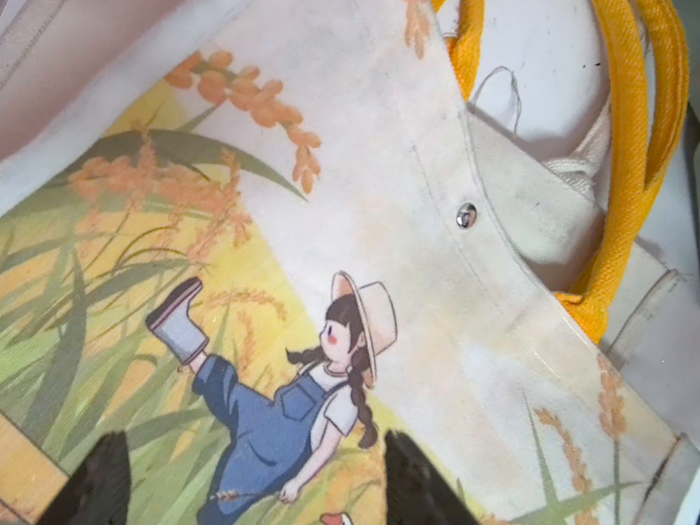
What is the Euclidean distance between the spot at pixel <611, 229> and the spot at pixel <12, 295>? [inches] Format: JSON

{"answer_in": 11.9}

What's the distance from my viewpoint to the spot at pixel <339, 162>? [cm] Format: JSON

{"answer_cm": 21.6}

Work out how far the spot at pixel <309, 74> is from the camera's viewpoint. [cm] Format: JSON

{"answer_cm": 19.9}

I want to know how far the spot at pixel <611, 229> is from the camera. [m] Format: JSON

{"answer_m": 0.306}

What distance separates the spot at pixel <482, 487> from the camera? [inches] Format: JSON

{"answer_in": 10.4}

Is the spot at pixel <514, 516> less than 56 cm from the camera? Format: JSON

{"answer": true}

